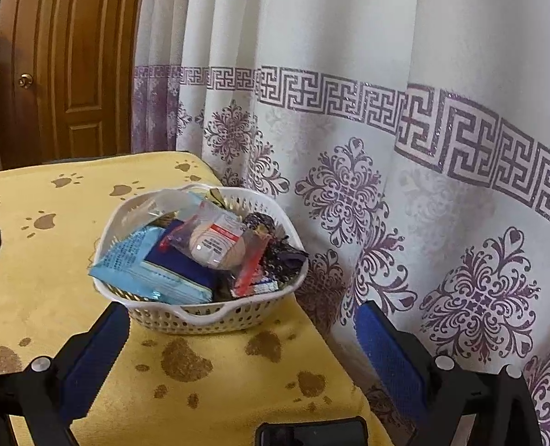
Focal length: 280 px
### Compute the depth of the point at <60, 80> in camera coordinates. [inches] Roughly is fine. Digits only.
36

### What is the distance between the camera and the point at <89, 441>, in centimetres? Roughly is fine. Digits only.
12

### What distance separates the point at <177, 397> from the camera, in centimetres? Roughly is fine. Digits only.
17

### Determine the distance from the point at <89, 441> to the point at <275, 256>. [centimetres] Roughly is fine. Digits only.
19

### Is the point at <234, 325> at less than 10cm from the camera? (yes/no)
no

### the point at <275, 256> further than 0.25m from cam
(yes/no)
no

